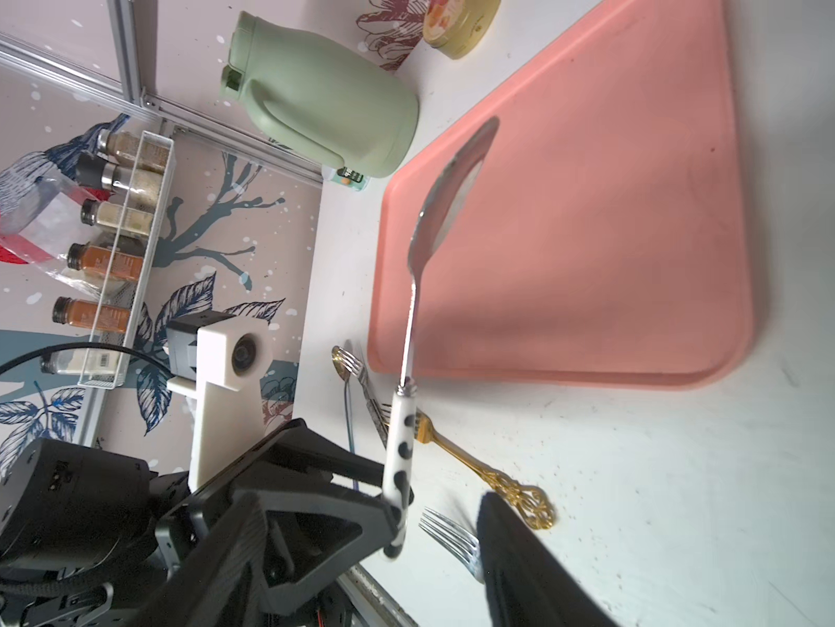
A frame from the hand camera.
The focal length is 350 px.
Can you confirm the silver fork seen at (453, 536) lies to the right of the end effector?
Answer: yes
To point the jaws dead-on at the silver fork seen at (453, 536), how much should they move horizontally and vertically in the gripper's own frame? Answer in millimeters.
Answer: Shift 75 millimeters to the right and 224 millimeters down.
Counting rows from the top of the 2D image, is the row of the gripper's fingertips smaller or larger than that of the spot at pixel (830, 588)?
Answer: The row number is smaller for the gripper's fingertips.
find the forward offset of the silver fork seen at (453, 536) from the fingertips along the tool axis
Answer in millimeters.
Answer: That'd be 137 millimeters.
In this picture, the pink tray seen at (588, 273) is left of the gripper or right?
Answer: That's right.
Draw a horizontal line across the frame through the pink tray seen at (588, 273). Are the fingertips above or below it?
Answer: In the frame, the fingertips are below the pink tray seen at (588, 273).
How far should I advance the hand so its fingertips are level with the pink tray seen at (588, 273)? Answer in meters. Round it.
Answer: 0.17 meters or so.
